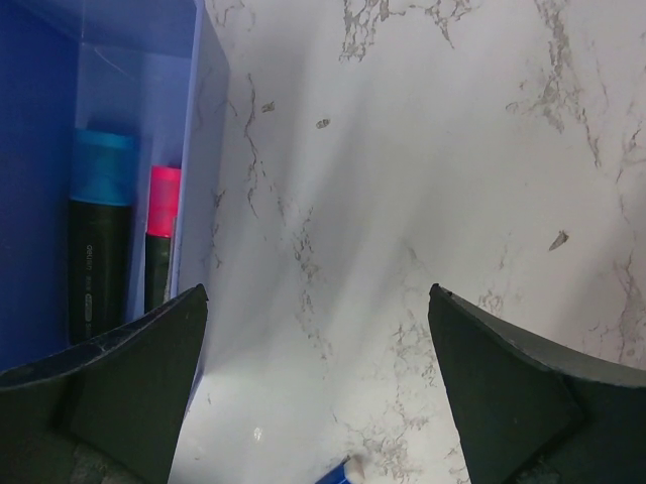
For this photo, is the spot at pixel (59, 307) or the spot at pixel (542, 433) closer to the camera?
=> spot at pixel (542, 433)
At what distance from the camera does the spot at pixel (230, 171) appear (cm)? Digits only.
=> 20.0
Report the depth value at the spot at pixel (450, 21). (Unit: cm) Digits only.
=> 19.3
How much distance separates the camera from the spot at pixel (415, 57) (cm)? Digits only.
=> 19.5
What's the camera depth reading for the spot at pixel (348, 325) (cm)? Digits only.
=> 21.5
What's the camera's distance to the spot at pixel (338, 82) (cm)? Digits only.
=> 19.6
